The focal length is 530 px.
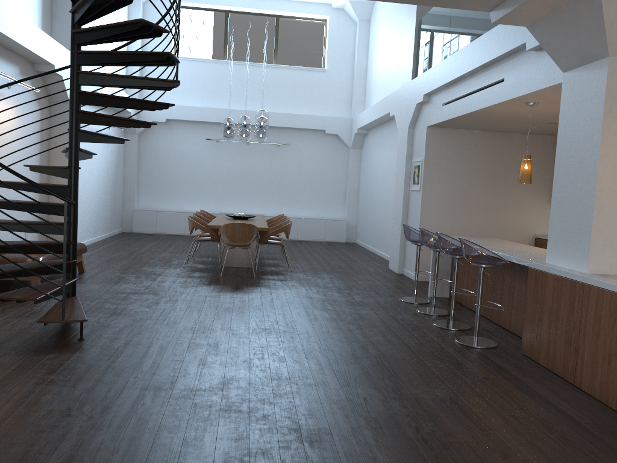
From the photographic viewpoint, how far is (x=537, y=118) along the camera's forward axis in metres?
7.08

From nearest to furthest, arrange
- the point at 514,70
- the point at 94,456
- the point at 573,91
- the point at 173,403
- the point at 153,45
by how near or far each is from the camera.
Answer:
the point at 94,456
the point at 173,403
the point at 573,91
the point at 514,70
the point at 153,45

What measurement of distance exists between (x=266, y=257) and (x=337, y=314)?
4.74 m

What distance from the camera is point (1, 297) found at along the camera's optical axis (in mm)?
4419

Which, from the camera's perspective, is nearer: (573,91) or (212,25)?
(573,91)

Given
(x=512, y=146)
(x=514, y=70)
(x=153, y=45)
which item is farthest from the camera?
(x=153, y=45)

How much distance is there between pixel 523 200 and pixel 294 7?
338 inches

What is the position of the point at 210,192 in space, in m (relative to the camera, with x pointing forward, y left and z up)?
(14.37, 2.63, 1.06)

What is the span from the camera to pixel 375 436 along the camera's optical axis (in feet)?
10.1

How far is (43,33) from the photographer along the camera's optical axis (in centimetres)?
736

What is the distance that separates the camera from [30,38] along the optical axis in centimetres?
696

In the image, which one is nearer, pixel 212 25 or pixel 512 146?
pixel 512 146

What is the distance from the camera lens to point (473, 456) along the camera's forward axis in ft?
9.59

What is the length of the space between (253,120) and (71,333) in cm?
1005

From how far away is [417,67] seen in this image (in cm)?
904

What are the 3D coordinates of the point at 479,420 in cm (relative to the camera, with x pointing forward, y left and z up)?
(339, -109, -120)

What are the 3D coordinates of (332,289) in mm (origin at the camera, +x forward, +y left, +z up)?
(7557, -337, -822)

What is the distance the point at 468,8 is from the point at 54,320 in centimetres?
436

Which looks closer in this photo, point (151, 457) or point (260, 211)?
point (151, 457)

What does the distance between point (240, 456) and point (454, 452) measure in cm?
117

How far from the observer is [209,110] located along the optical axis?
13.9m

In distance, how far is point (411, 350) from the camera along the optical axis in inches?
190

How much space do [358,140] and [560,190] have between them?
9795 millimetres
